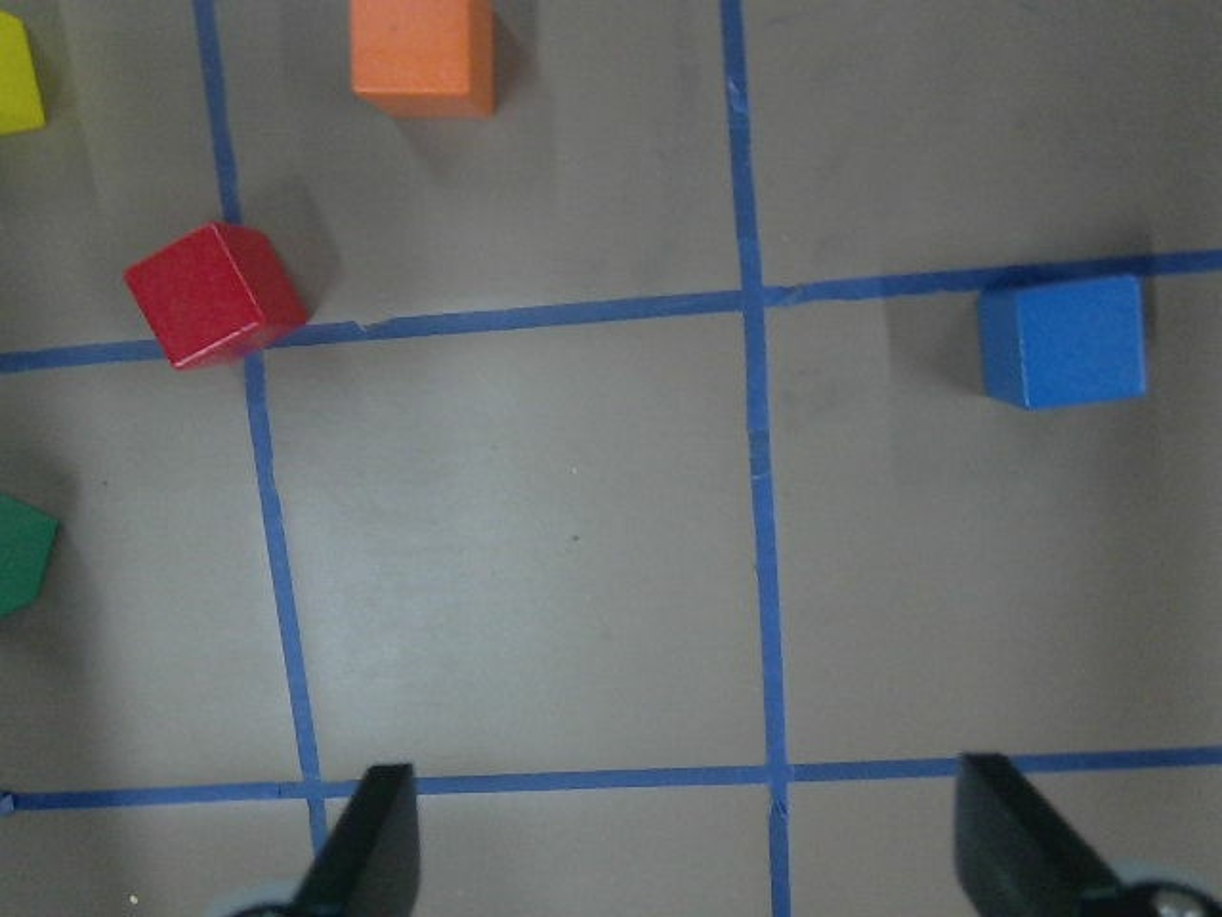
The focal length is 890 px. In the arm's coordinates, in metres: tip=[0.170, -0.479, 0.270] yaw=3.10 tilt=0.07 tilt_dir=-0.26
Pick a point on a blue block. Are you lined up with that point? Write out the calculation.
Blue block: pixel (1062, 344)
Spot straight below the gripper: (681, 520)
Error right in the picture ≈ 0.158 m
Error up in the picture ≈ 0.080 m
Picture right, in the arm's axes = (cos(yaw), sin(yaw)) = (cos(3.10), sin(3.10)) = (-0.999, 0.042)
Picture up, in the arm's axes = (-sin(yaw), cos(yaw)) = (-0.042, -0.999)
Move = error right · picture right + error up · picture up = 0.158 · (-0.999, 0.042) + 0.080 · (-0.042, -0.999) = (-0.161, -0.073) m
New position = tip + move = (0.170, -0.479) + (-0.161, -0.073) = (0.009, -0.552) m
Length of the move = √((-0.161)² + (-0.073)²) = 0.177 m
Lined up (within 0.02 m)? 0.177 ≥ 0.02, so no
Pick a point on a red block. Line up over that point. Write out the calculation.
Red block: pixel (214, 295)
Spot straight below the gripper: (681, 520)
Error right in the picture ≈ -0.200 m
Error up in the picture ≈ 0.111 m
Picture right, in the arm's axes = (cos(yaw), sin(yaw)) = (cos(3.10), sin(3.10)) = (-0.999, 0.042)
Picture up, in the arm's axes = (-sin(yaw), cos(yaw)) = (-0.042, -0.999)
Move = error right · picture right + error up · picture up = -0.200 · (-0.999, 0.042) + 0.111 · (-0.042, -0.999) = (0.195, -0.119) m
New position = tip + move = (0.170, -0.479) + (0.195, -0.119) = (0.365, -0.598) m
Length of the move = √(0.195² + (-0.119)²) = 0.228 m
Lined up to begin with (within 0.02 m)? 0.228 ≥ 0.02, so no
